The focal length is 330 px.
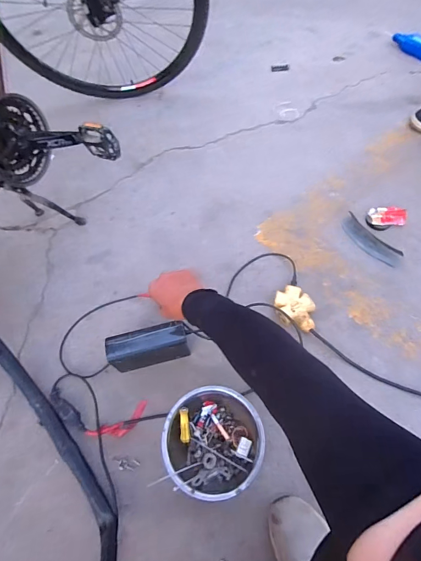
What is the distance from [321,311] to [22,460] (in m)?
0.705

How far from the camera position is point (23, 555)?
575 millimetres

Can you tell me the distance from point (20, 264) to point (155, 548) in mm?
729

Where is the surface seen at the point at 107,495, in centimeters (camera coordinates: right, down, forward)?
(-19.0, 39.7, 60.1)

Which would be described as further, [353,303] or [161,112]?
[161,112]

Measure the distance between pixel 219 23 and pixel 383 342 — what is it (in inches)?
57.21

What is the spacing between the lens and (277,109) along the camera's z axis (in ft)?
3.825

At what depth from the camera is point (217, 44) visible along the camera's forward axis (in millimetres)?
1348

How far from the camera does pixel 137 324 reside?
0.790 m

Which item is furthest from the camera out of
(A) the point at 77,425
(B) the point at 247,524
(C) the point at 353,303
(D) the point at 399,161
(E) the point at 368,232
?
(D) the point at 399,161

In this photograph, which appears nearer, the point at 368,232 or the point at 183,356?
the point at 183,356

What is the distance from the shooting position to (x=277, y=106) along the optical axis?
1.178 metres

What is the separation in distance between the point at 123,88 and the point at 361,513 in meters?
1.449

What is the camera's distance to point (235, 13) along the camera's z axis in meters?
1.446

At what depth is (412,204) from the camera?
0.908 meters

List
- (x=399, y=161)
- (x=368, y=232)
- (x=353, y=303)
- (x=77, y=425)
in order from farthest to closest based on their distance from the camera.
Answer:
(x=399, y=161) → (x=368, y=232) → (x=353, y=303) → (x=77, y=425)

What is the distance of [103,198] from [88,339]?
1.488 feet

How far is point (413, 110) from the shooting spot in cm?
109.5

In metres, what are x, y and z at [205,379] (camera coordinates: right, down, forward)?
(-0.012, 0.225, 0.738)

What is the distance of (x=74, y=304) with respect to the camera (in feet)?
2.708

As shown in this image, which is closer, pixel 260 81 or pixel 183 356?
pixel 183 356

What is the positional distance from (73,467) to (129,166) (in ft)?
2.823

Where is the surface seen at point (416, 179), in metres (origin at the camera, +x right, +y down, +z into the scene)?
(0.608, -0.299, 0.958)
